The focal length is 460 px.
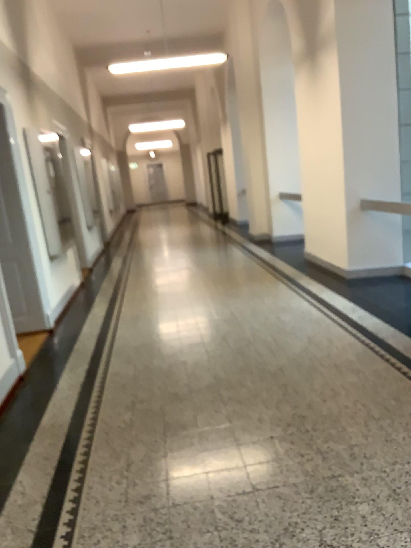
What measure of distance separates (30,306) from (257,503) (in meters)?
3.45

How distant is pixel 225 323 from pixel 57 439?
208 cm

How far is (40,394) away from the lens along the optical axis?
345cm

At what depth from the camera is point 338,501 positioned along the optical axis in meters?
2.05

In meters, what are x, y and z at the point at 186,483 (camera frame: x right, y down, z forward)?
(-0.10, 1.04, 2.28)

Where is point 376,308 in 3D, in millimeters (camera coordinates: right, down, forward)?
(1630, 343, 4441)

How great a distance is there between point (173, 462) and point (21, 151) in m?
3.62

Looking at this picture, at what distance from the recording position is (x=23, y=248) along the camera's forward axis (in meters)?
4.75

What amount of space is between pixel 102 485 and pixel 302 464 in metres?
1.01

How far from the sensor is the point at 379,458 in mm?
2303

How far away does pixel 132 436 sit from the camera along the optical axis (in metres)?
2.75

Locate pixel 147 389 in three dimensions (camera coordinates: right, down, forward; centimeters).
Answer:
(-42, 84, 333)

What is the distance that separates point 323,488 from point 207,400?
3.58 ft

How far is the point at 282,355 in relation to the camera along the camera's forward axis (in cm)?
365

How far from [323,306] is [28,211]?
3.17 meters

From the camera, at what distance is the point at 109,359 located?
3.96 m

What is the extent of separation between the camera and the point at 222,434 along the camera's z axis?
2662 mm

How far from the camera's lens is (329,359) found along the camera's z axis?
3471mm
